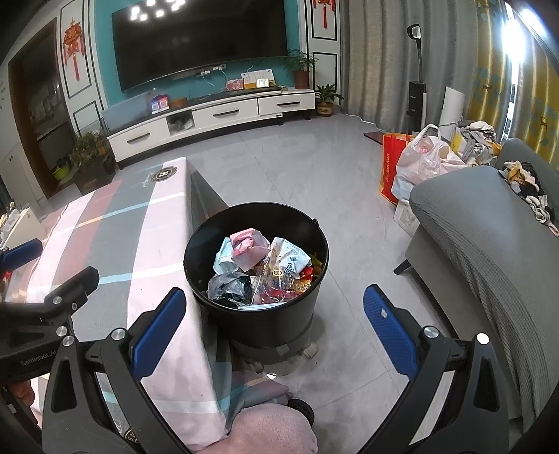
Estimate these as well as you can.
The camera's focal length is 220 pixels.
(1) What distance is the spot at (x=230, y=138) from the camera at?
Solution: Estimated at 173.9cm.
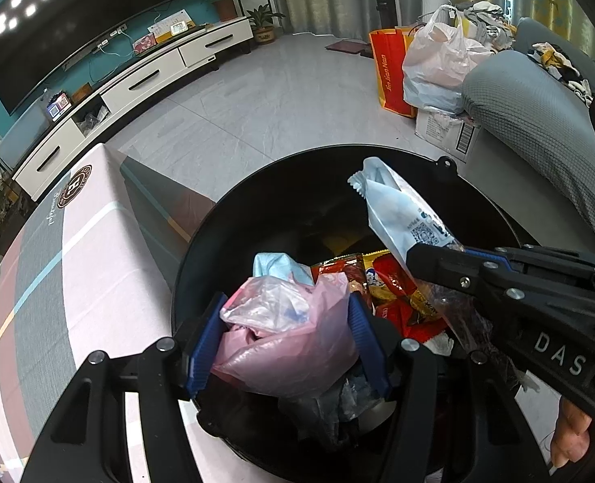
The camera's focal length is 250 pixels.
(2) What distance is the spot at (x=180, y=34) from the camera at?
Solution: Estimated at 112.4cm.
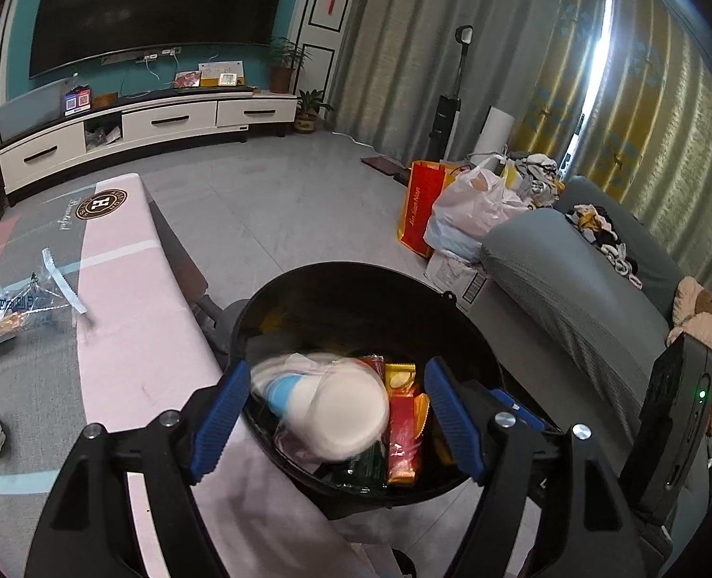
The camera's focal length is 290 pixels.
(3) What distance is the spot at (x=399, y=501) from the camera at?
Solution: Estimated at 13.2cm.
